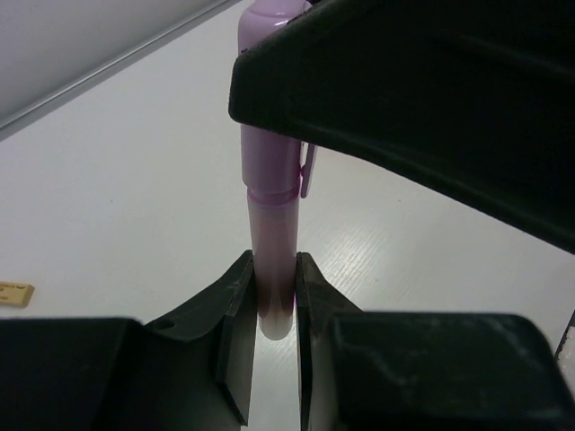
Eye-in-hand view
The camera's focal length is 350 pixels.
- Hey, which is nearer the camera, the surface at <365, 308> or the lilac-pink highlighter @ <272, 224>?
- The lilac-pink highlighter @ <272, 224>
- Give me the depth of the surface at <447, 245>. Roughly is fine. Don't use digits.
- Forty-four centimetres
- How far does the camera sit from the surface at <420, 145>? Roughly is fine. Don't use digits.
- Six centimetres
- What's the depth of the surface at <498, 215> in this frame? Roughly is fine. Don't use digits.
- Six centimetres
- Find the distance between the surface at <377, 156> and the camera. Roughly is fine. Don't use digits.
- Six centimetres
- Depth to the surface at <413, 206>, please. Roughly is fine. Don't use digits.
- Forty-six centimetres
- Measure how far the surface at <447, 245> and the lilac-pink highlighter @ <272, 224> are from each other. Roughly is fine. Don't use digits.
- Forty centimetres
